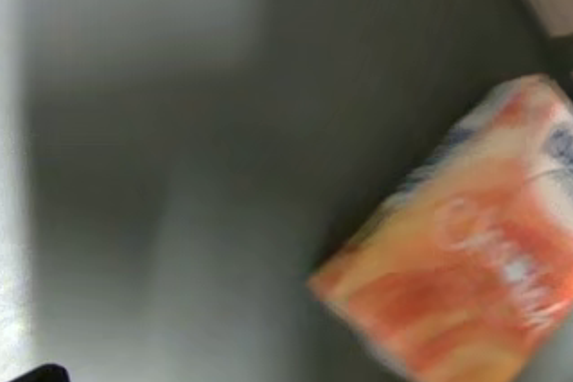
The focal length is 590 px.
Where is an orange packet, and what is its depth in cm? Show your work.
Location: (485, 246)
Opposite edges: (414, 171), (565, 314)
Size in the image = sqrt((565 - 414)^2 + (314 - 171)^2) = 208 px
Actual size ≈ 5.2 cm
Depth = focal length * actual size / size in the image = 590 * 5.2 / 208 = 14.8 cm
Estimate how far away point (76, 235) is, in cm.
13.0
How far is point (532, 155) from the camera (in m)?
0.142
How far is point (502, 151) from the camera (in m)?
0.141
